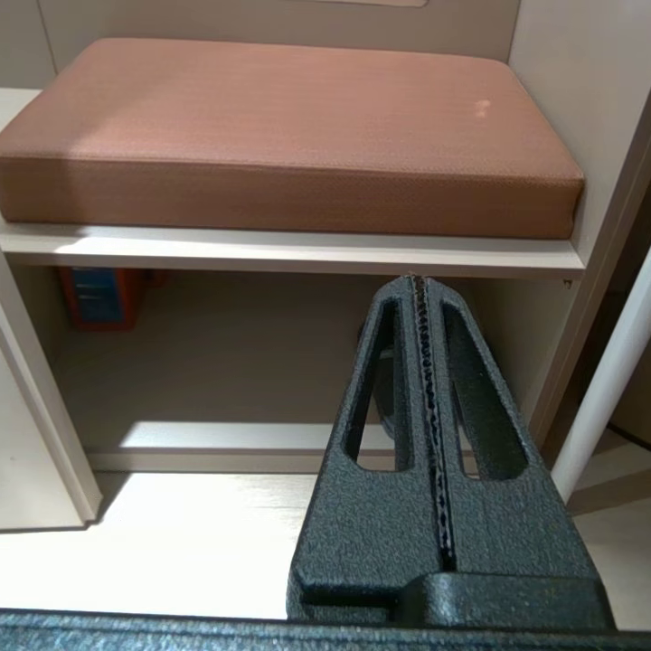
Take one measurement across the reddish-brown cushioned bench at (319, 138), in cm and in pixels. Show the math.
Actual span ≈ 66.9 cm
Opposite edges: (5, 128), (565, 146)
Apparent span = √((565 - 5)² + (146 - 128)²) = 560 px
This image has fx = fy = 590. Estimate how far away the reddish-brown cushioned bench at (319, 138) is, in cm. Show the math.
Distance = focal length × actual span / apparent span = 590 × 66.9 / 560 = 70.5 cm
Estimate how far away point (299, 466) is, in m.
0.939
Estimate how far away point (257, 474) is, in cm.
94.3
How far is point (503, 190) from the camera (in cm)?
67.4
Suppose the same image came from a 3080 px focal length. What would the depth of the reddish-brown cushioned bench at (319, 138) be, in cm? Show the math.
Distance = focal length × actual span / apparent span = 3080 × 66.9 / 560 = 368.0 cm
